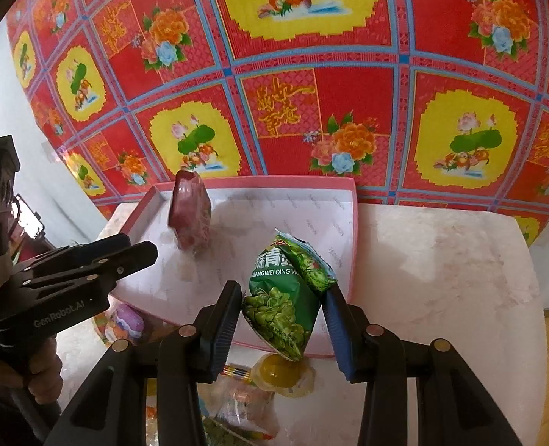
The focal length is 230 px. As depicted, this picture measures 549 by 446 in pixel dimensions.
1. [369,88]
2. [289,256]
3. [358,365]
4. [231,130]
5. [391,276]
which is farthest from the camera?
[231,130]

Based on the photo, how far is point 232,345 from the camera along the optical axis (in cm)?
17.3

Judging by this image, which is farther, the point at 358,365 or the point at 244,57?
the point at 244,57

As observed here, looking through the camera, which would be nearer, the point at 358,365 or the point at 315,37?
the point at 358,365

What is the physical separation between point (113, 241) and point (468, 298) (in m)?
0.319

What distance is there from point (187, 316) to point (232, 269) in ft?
0.213

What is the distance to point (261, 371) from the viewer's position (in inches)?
5.68

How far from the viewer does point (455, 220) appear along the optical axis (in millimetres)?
197

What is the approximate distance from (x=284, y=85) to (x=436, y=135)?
0.470ft

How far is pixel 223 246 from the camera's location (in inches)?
9.63

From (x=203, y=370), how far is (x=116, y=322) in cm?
20.2

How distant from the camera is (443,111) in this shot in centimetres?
14.3

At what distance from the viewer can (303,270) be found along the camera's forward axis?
0.105m

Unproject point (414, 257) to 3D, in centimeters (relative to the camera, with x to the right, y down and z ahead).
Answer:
(12.9, 3.2, 18.6)

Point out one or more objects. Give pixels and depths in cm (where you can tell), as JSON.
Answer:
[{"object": "green snack bag", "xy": [282, 298], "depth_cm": 9.6}, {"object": "pouch", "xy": [190, 215]}, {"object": "yellow jelly cup", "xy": [282, 374], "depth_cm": 13.6}]

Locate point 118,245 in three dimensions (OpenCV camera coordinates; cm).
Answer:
(-14.4, 2.0, 17.9)

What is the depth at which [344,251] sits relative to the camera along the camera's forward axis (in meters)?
0.208

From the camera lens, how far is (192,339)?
0.069m
